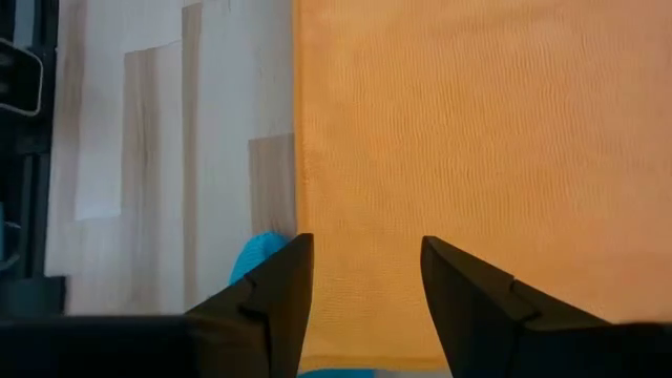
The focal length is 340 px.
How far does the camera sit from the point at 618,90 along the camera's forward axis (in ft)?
0.568

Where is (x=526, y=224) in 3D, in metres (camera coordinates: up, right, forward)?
(-0.017, 0.096, 0.171)

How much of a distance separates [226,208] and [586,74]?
20.9 centimetres

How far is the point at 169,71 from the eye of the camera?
0.222m

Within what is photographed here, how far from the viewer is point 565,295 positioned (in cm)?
16.3

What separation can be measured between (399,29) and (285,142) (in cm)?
9.4

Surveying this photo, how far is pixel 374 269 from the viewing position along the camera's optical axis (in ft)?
0.593

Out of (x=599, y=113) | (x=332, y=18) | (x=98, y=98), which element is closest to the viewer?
(x=599, y=113)

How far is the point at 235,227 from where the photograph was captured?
0.649 ft

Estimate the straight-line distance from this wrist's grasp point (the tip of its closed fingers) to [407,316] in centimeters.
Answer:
8.4

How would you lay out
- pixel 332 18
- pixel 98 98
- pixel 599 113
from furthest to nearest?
pixel 98 98 > pixel 332 18 > pixel 599 113

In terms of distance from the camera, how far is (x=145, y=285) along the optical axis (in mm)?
202

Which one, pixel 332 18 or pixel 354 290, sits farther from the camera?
pixel 332 18

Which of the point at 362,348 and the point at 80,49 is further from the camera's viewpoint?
the point at 80,49

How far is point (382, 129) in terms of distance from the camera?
19.1cm

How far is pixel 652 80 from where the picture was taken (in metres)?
0.171

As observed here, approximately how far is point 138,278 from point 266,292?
0.174 metres

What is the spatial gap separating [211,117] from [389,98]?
10.9 cm

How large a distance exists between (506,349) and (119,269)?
219mm

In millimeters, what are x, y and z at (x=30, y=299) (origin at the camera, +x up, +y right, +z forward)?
(-67, -185, 206)

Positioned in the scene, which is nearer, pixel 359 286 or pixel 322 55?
pixel 359 286

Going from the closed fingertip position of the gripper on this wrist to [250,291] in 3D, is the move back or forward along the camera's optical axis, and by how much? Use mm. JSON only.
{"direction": "back", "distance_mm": 41}

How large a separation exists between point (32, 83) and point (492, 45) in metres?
0.285

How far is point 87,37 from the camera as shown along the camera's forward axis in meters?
0.238

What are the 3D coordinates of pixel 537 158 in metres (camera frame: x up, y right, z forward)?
(0.017, 0.104, 0.175)

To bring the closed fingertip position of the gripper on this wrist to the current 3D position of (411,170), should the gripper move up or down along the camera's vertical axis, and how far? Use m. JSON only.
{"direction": "up", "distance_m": 0.029}

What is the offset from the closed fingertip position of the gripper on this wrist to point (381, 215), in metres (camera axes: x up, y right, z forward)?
(0.005, 0.014, 0.075)
